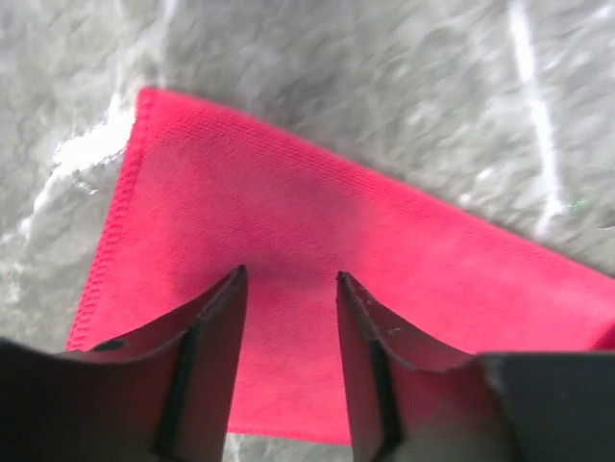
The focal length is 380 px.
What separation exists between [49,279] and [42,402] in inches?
4.88

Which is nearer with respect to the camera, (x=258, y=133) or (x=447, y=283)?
(x=258, y=133)

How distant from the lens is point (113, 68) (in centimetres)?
12.3

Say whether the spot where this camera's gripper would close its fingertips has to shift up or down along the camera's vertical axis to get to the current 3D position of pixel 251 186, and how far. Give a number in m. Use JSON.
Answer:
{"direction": "up", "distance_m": 0.036}

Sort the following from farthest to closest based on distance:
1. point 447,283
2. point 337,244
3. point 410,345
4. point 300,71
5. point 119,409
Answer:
1. point 447,283
2. point 337,244
3. point 300,71
4. point 410,345
5. point 119,409

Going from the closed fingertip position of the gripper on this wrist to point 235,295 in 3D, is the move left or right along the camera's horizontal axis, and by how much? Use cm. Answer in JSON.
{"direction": "left", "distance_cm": 1.8}

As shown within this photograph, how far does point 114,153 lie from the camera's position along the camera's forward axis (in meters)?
0.13

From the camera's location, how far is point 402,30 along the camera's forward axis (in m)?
0.14

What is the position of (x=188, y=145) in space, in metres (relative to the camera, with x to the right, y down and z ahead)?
(-0.042, -0.031, 0.135)

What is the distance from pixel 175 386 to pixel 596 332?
242 mm

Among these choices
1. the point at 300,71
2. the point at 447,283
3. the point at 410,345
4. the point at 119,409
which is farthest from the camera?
the point at 447,283

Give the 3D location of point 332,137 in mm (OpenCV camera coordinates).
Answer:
(10, -38, 148)

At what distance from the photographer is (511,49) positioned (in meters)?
0.15

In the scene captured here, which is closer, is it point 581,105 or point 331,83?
point 331,83

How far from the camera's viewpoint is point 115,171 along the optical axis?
135 millimetres

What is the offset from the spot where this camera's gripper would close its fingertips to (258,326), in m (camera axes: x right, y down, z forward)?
(-0.016, 0.024, 0.020)

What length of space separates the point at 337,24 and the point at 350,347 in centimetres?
11.0

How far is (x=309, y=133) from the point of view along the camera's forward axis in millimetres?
146

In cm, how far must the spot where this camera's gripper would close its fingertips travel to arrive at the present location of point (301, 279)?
1.7

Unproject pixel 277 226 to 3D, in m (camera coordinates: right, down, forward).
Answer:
(-0.012, -0.003, 0.154)

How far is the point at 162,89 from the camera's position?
0.13 m

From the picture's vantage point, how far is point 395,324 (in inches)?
3.59

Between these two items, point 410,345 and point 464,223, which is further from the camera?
point 464,223

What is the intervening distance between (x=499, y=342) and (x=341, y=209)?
0.403ft

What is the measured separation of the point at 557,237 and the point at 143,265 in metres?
0.20

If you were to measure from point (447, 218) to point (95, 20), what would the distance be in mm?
155

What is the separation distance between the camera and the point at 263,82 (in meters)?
0.14
